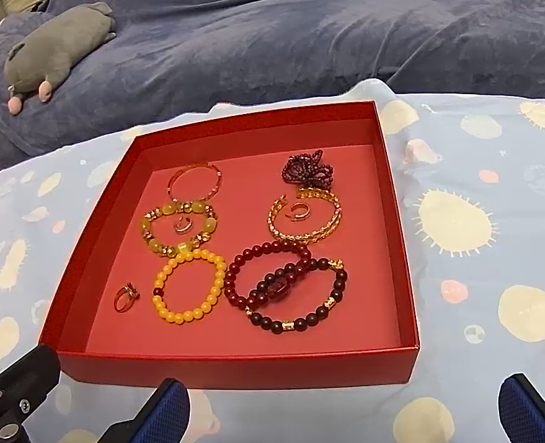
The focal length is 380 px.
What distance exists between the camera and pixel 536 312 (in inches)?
8.14

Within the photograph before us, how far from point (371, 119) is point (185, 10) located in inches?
42.15

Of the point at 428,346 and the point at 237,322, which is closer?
the point at 428,346

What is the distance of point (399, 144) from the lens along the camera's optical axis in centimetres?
34.3

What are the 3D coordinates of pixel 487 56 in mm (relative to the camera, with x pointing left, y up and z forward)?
(-460, 396, 716)

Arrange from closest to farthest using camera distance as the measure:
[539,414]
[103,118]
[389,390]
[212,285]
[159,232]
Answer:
[539,414], [389,390], [212,285], [159,232], [103,118]

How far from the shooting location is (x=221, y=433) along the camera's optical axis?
0.203m

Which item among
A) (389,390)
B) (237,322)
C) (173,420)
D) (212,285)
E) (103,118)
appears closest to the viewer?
(173,420)

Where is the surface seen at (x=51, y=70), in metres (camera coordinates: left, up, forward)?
(0.651, 0.449, 0.919)

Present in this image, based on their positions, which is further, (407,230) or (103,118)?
(103,118)

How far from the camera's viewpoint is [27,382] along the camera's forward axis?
11.4cm

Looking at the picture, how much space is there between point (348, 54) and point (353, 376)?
0.749m

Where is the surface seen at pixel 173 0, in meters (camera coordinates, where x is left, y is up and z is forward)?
(0.368, 0.760, 1.140)

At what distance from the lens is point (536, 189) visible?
0.933 feet

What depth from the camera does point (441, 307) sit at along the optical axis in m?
0.228

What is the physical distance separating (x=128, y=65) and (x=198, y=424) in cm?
93.5

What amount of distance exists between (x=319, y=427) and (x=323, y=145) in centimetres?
25.8

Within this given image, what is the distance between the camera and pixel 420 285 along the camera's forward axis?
241 mm

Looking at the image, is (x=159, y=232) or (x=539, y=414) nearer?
(x=539, y=414)

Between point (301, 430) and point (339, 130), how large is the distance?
26.3cm

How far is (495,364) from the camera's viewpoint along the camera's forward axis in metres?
0.191

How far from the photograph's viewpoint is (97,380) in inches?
9.27

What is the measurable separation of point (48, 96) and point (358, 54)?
0.836m
